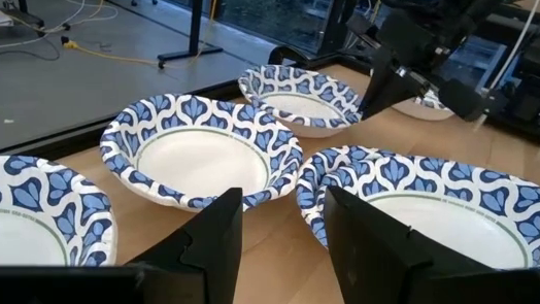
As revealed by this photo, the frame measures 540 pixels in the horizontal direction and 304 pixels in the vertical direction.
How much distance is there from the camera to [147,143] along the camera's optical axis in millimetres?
336

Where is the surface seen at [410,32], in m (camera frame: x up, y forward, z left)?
(0.122, 0.344, -0.143)

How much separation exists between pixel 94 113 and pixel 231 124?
1.69m

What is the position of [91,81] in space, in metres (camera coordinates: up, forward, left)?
(0.451, 2.072, 1.150)

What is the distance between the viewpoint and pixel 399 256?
0.209 feet

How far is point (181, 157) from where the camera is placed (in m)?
0.34

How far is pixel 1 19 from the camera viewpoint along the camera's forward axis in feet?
7.37

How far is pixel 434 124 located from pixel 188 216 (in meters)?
0.46

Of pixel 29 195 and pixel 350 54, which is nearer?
pixel 29 195

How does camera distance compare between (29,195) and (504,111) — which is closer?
(29,195)

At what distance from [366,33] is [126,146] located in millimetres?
310

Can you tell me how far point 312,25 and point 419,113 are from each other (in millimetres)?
2860

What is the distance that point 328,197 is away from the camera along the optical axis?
0.332 ft

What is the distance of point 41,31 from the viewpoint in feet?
8.09

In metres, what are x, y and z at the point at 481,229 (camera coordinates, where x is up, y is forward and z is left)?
(-0.067, 0.296, -0.183)

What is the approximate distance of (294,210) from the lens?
0.31m

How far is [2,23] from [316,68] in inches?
103.21

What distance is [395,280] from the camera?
0.06 metres

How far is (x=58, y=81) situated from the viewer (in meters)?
1.98

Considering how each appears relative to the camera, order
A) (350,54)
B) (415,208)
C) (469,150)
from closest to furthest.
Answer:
1. (415,208)
2. (469,150)
3. (350,54)

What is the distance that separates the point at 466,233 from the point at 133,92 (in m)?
2.11

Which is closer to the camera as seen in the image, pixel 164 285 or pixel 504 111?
pixel 164 285

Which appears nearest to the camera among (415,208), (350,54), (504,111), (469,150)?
(415,208)
